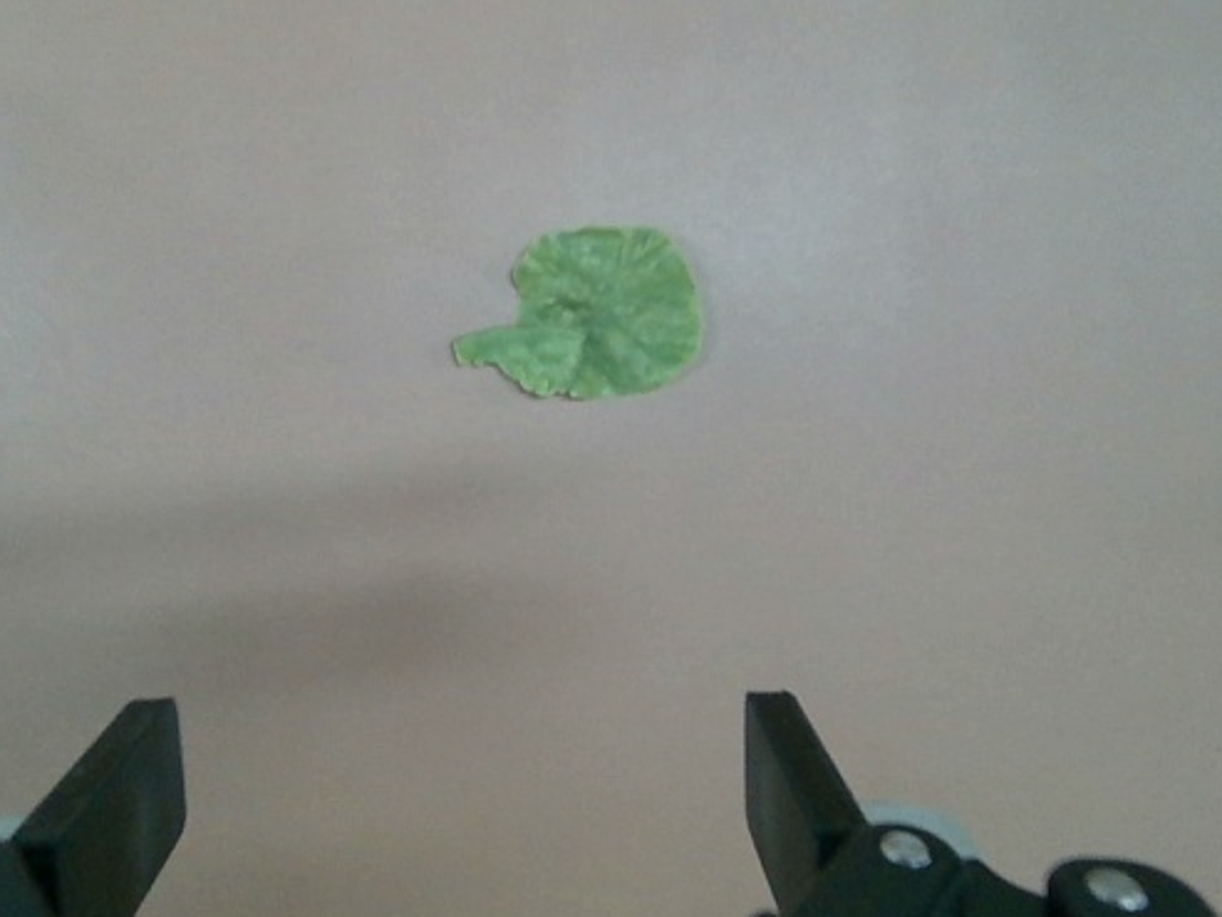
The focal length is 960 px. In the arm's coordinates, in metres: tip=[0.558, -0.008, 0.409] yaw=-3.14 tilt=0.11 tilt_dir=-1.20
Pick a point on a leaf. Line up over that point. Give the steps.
Leaf: pixel (608, 323)
Spot straight below the gripper: (532, 450)
Error right in the image ~ 0.045 m
Error up in the image ~ 0.075 m
Image right, in the arm's axes = (cos(yaw), sin(yaw)) = (cos(-3.14), sin(-3.14)) = (-1.000, -0.002)
Image up, in the arm's axes = (-sin(yaw), cos(yaw)) = (0.002, -1.000)
Move = error right * image right + error up * image up = 0.045 * (-1.000, -0.002) + 0.075 * (0.002, -1.000) = (-0.045, -0.075) m
Target = tip + move = (0.558, -0.008) + (-0.045, -0.075) = (0.513, -0.083) m
Length of the move = sqrt((-0.045)**2 + (-0.075)**2) = 0.087 m
Already lined up (within 0.02 m)? 0.087 >= 0.02, so no
